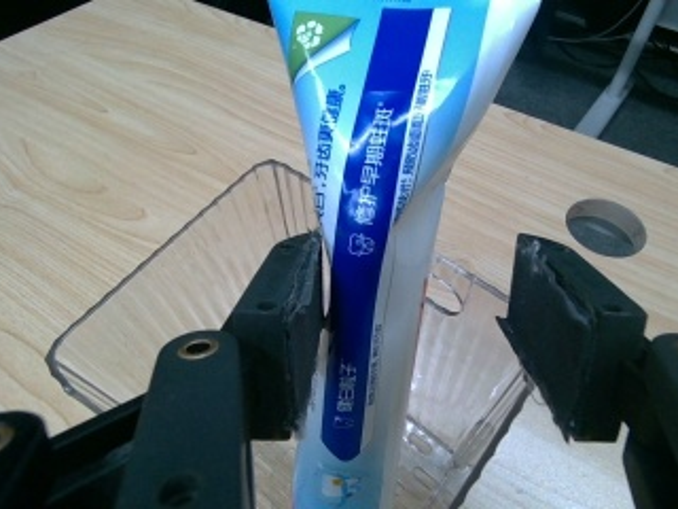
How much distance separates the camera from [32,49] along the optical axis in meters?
0.447

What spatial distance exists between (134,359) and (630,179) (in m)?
0.318

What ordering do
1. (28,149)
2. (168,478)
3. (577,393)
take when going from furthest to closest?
(28,149), (577,393), (168,478)

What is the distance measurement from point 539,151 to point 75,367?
30.9 centimetres

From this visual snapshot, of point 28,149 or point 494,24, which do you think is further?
point 28,149

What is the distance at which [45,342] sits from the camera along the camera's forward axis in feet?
0.844

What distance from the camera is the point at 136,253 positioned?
0.954 feet

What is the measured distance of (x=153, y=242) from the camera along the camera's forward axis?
295mm

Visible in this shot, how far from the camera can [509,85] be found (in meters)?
1.473

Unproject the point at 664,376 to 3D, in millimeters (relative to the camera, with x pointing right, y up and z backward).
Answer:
(44, -17, -59)

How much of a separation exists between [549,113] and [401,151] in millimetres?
1507

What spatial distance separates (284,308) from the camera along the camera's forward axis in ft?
0.240

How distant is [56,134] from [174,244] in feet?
0.940

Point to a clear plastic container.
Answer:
(134, 319)

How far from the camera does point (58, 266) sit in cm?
28.8

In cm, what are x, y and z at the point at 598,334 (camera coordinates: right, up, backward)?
(4.0, -1.2, -6.8)

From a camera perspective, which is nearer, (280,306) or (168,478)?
(168,478)

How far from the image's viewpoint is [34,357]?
253mm
